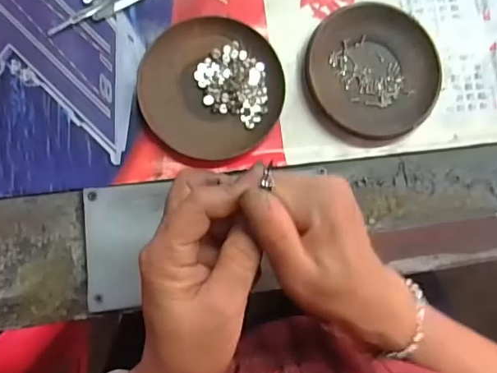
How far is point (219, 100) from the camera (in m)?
0.383
